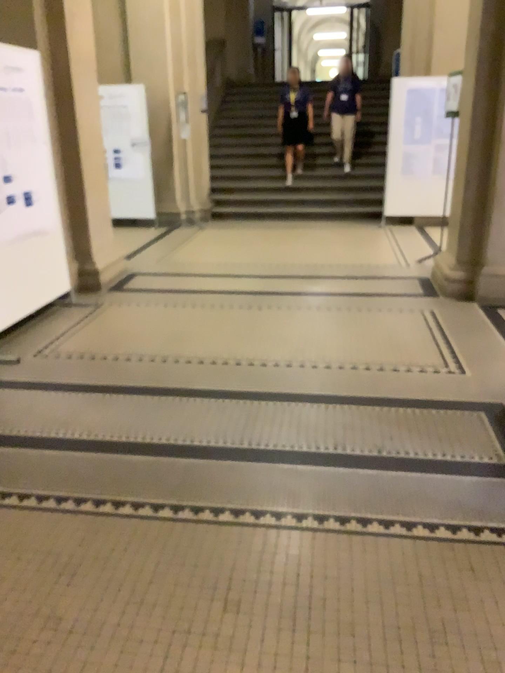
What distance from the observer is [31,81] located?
4.04 m

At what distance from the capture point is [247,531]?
209cm

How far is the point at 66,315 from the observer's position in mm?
4465

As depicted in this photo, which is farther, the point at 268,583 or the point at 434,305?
the point at 434,305

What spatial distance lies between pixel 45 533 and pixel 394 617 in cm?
126

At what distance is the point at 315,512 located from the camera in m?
2.18

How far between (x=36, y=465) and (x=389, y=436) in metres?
1.63

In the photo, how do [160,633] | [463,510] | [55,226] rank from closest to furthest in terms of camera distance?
1. [160,633]
2. [463,510]
3. [55,226]

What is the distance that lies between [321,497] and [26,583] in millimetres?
1106

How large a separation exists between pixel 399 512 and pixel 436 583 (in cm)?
36

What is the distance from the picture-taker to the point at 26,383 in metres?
3.34

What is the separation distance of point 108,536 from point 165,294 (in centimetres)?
308

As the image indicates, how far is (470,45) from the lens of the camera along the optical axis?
171 inches

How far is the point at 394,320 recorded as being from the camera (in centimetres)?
426

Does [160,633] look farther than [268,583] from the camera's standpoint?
No

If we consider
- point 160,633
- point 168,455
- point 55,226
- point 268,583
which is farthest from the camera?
point 55,226

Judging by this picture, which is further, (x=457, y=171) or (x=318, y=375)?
(x=457, y=171)

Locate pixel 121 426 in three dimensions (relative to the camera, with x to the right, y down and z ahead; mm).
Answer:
(-655, 486, 2855)

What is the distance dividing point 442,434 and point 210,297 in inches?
103

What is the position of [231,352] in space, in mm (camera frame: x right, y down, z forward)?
(-131, 152, 3734)

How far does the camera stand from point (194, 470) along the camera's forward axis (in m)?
2.46

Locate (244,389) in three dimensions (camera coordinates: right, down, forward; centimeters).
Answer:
(-4, 34, 323)

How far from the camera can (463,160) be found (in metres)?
4.55
